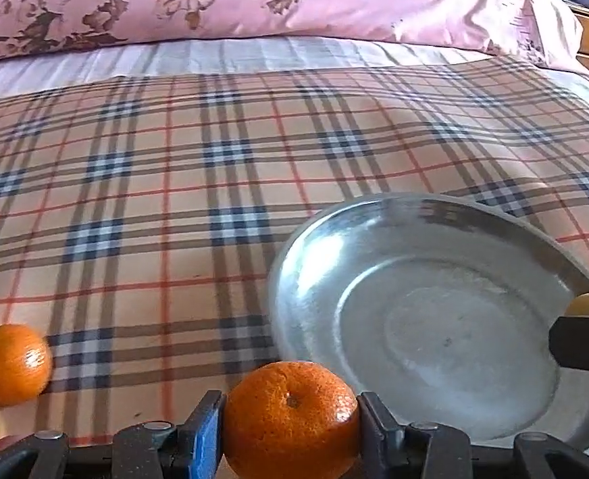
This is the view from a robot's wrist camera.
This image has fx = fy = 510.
Query: Which has more distance from the camera: pixel (24, 155) or pixel (579, 10)?
Result: Pixel (579, 10)
Query: Which has more distance from the camera: pixel (55, 224) or pixel (65, 44)?
Result: Pixel (65, 44)
Query: Any idea how far pixel (55, 333) is from pixel (359, 358)?
Result: ~16.9 centimeters
Query: Find the distance between pixel (167, 409) and the camera.
Result: ~22.5 centimeters
Query: Distance of pixel (55, 333) from the lens?
Result: ~25.8 centimeters
